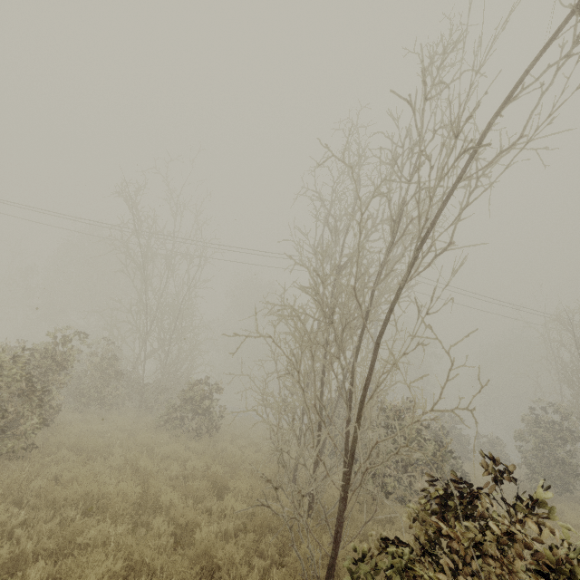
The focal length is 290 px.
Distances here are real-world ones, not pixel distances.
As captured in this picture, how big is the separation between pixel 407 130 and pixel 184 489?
8882 mm

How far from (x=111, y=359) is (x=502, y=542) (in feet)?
52.3

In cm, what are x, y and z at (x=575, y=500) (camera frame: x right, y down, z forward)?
(1277, 944, 1299)

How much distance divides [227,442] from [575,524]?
40.9 ft

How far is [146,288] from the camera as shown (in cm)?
1689

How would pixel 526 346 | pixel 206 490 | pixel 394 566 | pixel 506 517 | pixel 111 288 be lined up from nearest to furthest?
pixel 506 517 < pixel 394 566 < pixel 206 490 < pixel 111 288 < pixel 526 346

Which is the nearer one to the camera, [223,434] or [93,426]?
[93,426]

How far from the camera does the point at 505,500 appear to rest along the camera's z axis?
2.65m

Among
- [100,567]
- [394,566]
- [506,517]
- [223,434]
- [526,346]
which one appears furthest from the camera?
[526,346]

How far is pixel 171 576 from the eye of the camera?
4.22 meters

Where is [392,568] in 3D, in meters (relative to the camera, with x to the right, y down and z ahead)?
(1.03, 2.80, 2.91)

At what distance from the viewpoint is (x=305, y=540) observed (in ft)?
16.3

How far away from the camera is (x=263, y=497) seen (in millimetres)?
7168

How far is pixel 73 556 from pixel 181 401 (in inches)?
370

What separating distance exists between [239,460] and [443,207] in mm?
9972

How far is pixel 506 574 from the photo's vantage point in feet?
8.29

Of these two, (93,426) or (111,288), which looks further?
(111,288)

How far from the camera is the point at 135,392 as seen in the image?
17.1 m

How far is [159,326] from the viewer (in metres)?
17.8

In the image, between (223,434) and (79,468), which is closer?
(79,468)
